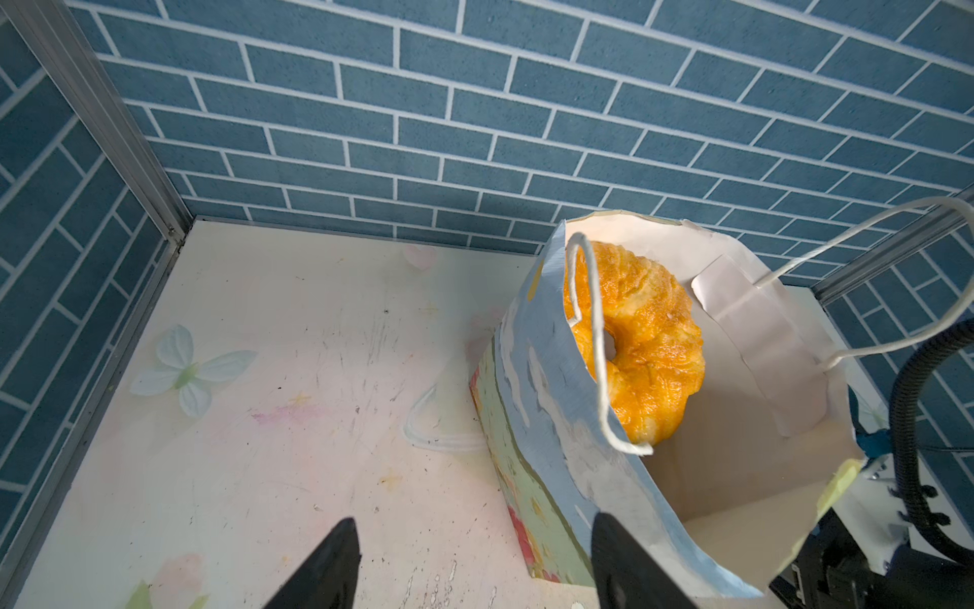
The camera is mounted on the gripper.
* **the fake bread at (650, 343) horizontal side vs hand:** Right.
* **forward distance from fingertips along the gripper's axis to the fake bread at (650, 343):** 13cm.
